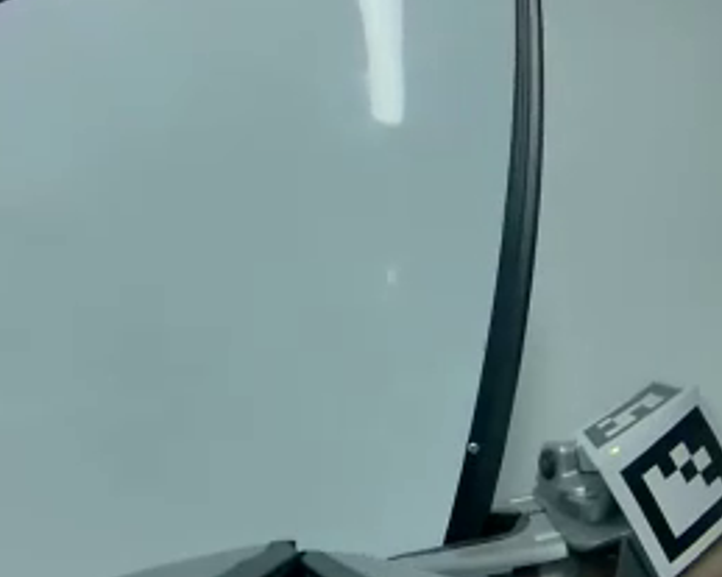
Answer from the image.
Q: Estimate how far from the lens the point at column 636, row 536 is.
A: Somewhere near 15.2 centimetres.
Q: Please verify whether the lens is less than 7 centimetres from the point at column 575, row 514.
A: No
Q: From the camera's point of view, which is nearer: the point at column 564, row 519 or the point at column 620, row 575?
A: the point at column 620, row 575
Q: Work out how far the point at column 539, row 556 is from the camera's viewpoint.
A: I'd say 16.6 centimetres.
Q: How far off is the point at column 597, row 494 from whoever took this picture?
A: About 17.8 centimetres.
